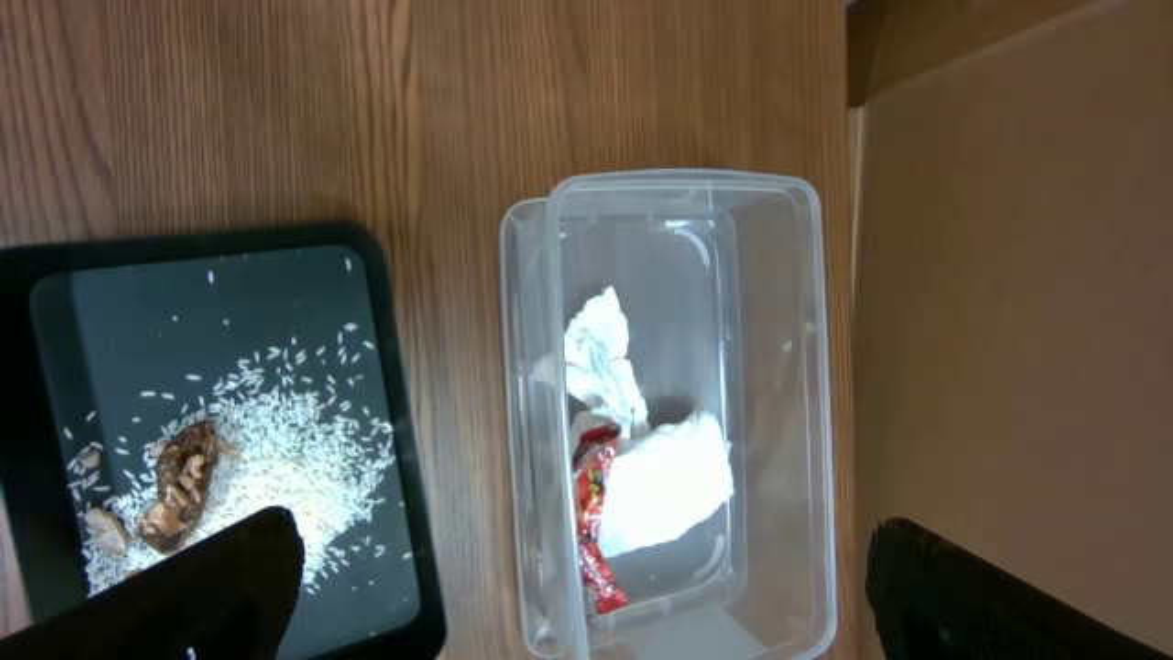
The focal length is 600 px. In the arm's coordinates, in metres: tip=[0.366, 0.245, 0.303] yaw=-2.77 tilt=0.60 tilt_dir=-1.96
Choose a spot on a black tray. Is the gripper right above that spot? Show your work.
Black tray: pixel (59, 319)
Spot straight below the gripper: (376, 368)
Gap right in the image ≈ -0.158 m
Gap up in the image ≈ 0.029 m
Image right, in the arm's axes = (cos(yaw), sin(yaw)) = (cos(-2.77), sin(-2.77)) = (-0.932, -0.363)
Image up, in the arm's axes = (-sin(yaw), cos(yaw)) = (0.363, -0.932)
Move = gap right × image right + gap up × image up = -0.158 × (-0.932, -0.363) + 0.029 × (0.363, -0.932) = (0.158, 0.030) m
New position = tip + move = (0.366, 0.245) + (0.158, 0.030) = (0.524, 0.275) m
Length of the move = √(0.158² + 0.030²) = 0.161 m
Lined up (within 0.02 m)? 0.161 ≥ 0.02, so no
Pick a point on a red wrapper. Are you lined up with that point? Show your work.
Red wrapper: pixel (600, 439)
Spot straight below the gripper: (376, 368)
Gap right in the image ≈ 0.130 m
Gap up in the image ≈ -0.044 m
Image right, in the arm's axes = (cos(yaw), sin(yaw)) = (cos(-2.77), sin(-2.77)) = (-0.932, -0.363)
Image up, in the arm's axes = (-sin(yaw), cos(yaw)) = (0.363, -0.932)
Move = gap right × image right + gap up × image up = 0.130 × (-0.932, -0.363) + (-0.044) × (0.363, -0.932) = (-0.137, -0.006) m
New position = tip + move = (0.366, 0.245) + (-0.137, -0.006) = (0.229, 0.239) m
Length of the move = √((-0.137)² + (-0.006)²) = 0.137 m
Lined up (within 0.02 m)? 0.137 ≥ 0.02, so no
